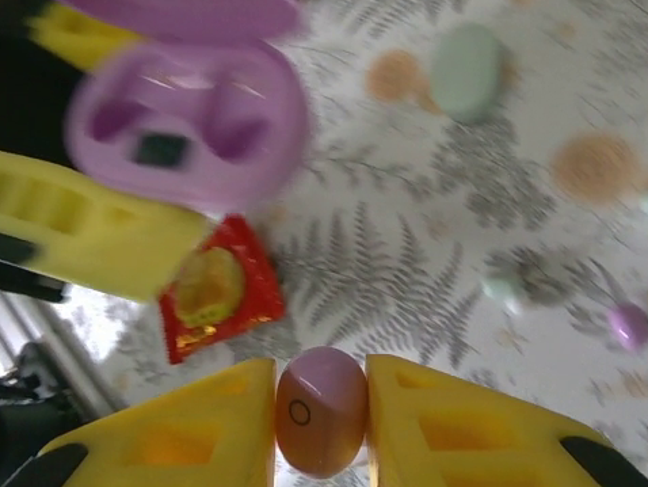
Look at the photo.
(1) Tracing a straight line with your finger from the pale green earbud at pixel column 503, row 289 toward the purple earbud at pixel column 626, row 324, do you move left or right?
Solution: right
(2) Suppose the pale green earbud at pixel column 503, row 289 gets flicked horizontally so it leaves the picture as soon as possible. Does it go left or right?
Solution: right
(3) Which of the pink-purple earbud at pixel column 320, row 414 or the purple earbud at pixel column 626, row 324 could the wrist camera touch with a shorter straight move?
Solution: the pink-purple earbud
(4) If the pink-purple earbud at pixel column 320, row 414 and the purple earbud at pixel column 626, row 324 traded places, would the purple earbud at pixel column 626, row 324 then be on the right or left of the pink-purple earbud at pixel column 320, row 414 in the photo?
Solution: left
